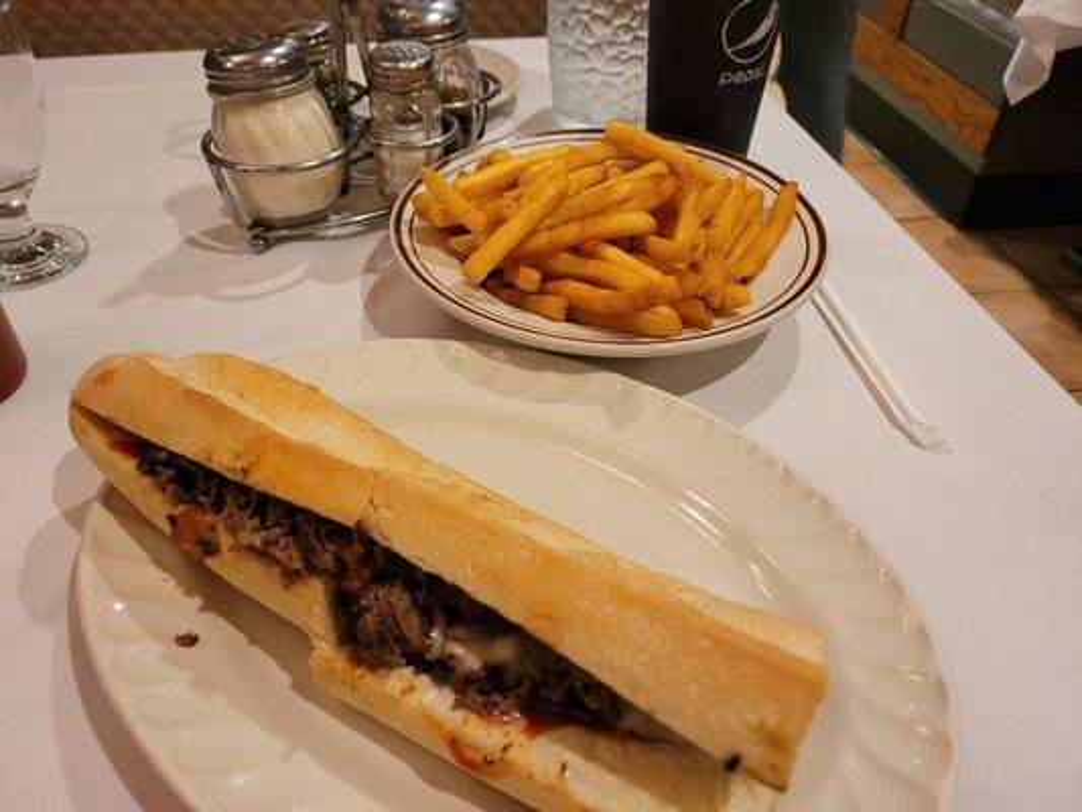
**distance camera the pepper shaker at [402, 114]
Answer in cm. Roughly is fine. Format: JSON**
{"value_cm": 67}

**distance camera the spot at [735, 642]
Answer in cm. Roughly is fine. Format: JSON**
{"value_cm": 41}

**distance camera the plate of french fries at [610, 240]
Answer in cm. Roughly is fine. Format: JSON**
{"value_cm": 59}

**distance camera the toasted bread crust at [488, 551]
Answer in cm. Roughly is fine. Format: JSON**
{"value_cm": 44}

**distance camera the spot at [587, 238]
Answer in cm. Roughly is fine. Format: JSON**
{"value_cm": 58}

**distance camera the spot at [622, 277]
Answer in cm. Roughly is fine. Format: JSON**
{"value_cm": 56}

